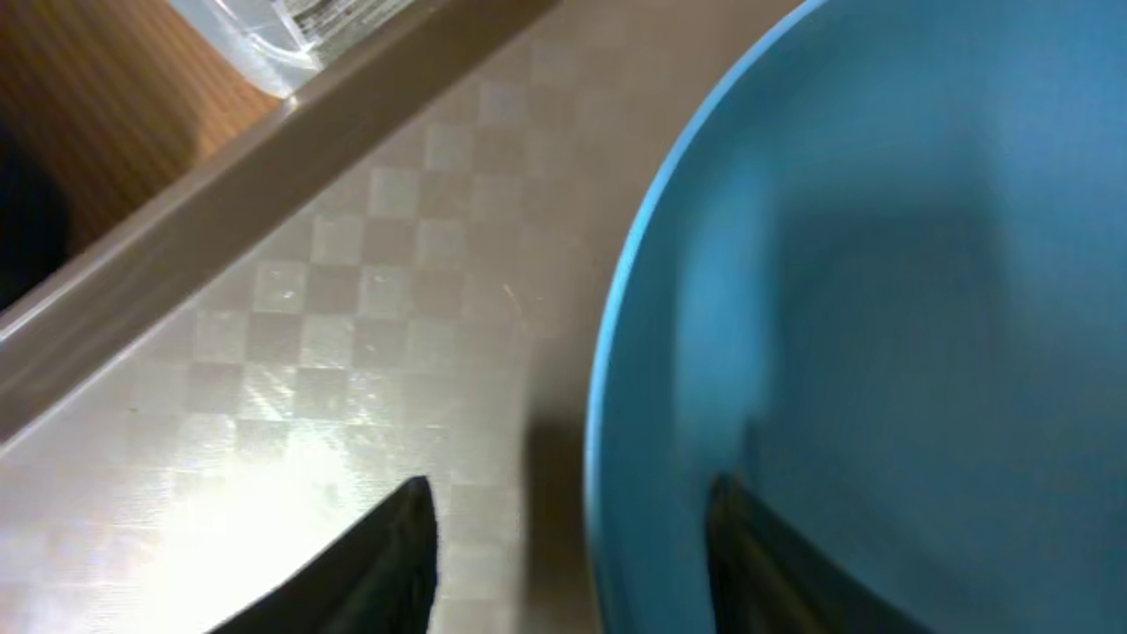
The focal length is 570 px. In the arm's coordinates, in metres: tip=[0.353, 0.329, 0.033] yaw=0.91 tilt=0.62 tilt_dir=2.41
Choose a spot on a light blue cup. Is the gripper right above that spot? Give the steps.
Light blue cup: pixel (863, 340)
Going straight down, the gripper lands at: (549, 495)
Offset right in the image ≈ 0.073 m
Offset up in the image ≈ 0.035 m
Image right, in the arm's axes = (cos(yaw), sin(yaw)) = (cos(0.91), sin(0.91)) = (0.614, 0.790)
Image up, in the arm's axes = (-sin(yaw), cos(yaw)) = (-0.790, 0.614)
Move = offset right × image right + offset up × image up = 0.073 × (0.614, 0.790) + 0.035 × (-0.790, 0.614) = (0.017, 0.079) m
Target = tip + move = (0.353, 0.329) + (0.017, 0.079) = (0.370, 0.408) m
Length of the move = √(0.017² + 0.079²) = 0.081 m
Lined up (within 0.02 m)? 0.081 ≥ 0.02, so no
